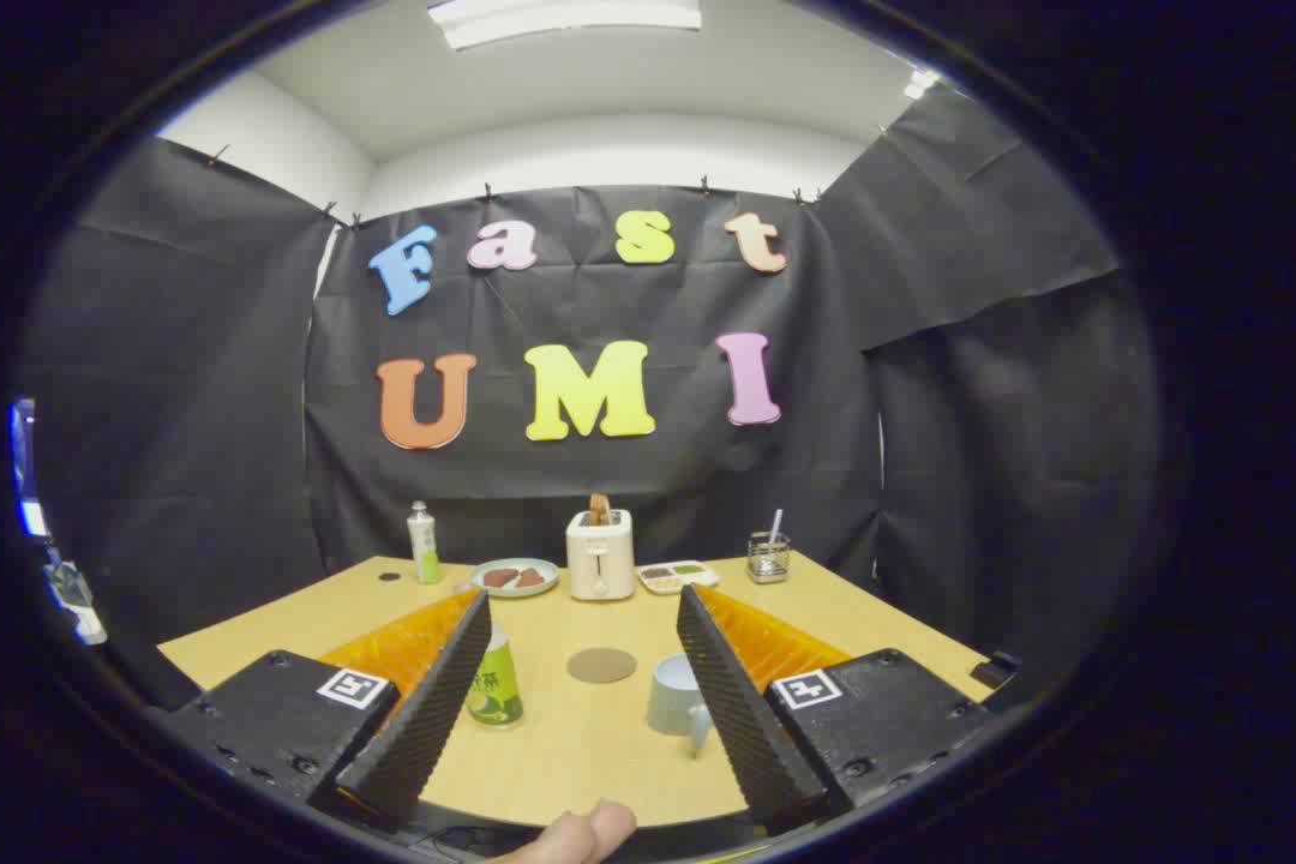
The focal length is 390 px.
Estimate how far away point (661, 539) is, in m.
0.983
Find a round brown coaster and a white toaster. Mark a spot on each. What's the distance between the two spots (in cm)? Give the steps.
Round brown coaster: at (601, 665), depth ≈ 43.2 cm
White toaster: at (598, 553), depth ≈ 67.6 cm
Offset in the image plane ≈ 10.8 cm
Depth offset = 67.6 − 43.2 = 24.4 cm
Straight-line distance = √(offset in the image plane² + depth offset²) = √(10.8² + 24.4²) = 26.7 cm
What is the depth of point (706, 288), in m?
1.062
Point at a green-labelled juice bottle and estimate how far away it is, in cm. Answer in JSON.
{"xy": [496, 687], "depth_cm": 28.0}
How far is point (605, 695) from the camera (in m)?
0.357
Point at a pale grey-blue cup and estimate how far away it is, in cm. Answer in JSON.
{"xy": [676, 694], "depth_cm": 26.5}
